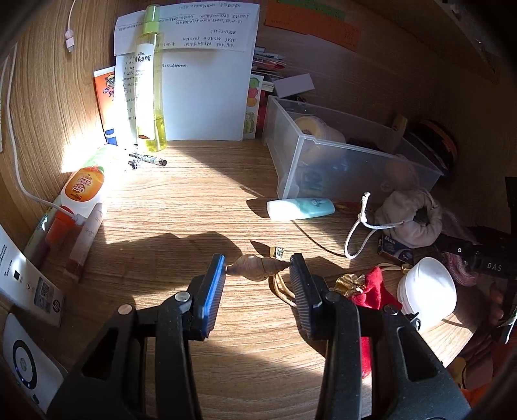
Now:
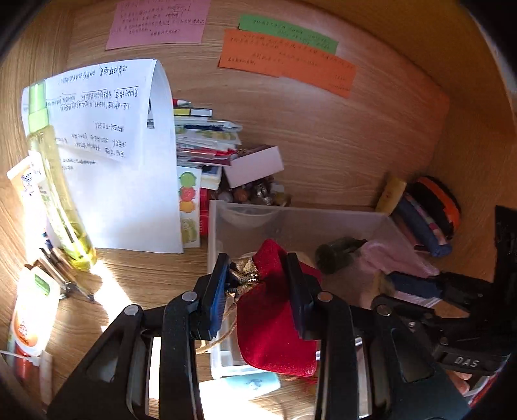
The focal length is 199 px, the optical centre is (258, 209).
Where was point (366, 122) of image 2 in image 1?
[370, 69]
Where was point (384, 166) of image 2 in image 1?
[389, 106]
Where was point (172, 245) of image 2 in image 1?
[235, 133]
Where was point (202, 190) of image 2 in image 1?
[262, 91]
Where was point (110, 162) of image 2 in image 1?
[203, 62]
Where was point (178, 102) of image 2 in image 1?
hidden
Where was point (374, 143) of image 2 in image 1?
[379, 86]
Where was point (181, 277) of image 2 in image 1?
[243, 151]
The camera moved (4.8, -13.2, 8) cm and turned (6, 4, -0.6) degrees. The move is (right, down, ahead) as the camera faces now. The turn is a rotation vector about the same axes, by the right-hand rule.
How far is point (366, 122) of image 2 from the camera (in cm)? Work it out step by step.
Match in image 1: (370, 69)
Lens distortion: too large to triangulate
Estimated depth ≈ 29.5 cm
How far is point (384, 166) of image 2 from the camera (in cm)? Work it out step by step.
Match in image 1: (389, 106)
Lens distortion: too large to triangulate
Estimated depth ≈ 36.0 cm
